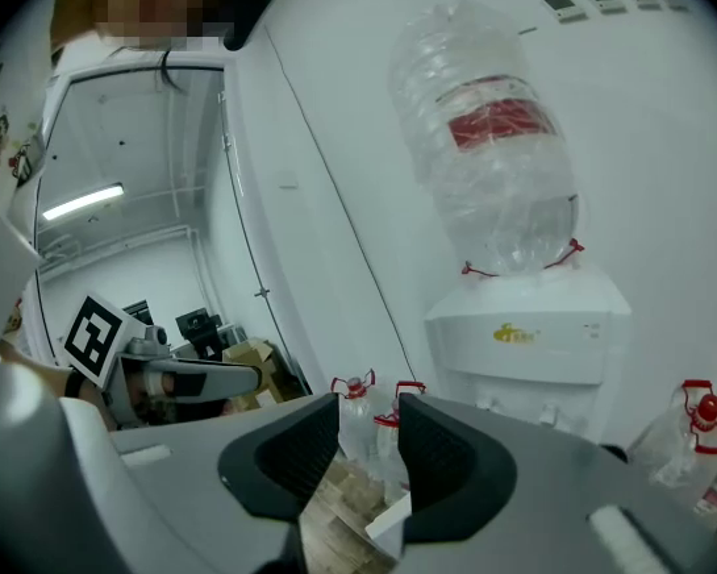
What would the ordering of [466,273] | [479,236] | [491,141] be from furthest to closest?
1. [466,273]
2. [479,236]
3. [491,141]

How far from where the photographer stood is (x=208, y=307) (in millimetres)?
3045

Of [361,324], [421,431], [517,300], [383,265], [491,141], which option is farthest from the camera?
[361,324]

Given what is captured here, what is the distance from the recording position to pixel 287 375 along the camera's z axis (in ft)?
6.664

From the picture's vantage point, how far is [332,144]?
0.702 meters

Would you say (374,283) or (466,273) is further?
(374,283)

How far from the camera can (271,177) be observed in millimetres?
845

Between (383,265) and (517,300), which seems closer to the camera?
(517,300)

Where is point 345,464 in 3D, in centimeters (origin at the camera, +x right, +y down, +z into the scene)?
(-8.5, 95.4, 85.4)

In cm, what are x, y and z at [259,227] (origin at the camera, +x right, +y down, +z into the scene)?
(-42.2, -25.8, 79.8)

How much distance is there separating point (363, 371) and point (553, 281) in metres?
0.855

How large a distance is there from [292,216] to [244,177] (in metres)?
0.291

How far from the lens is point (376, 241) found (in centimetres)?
68.3

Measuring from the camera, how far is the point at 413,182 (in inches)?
21.01

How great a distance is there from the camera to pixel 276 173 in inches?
33.73

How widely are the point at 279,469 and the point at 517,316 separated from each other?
0.279 meters

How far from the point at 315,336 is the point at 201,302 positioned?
10.799 ft

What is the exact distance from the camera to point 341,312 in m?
0.942

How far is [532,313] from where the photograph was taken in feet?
0.632

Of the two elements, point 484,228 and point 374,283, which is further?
point 374,283

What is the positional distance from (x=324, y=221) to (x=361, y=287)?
1.094 ft

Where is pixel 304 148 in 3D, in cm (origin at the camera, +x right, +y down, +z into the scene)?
(-25.6, -64.7, 82.0)

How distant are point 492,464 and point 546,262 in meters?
0.332
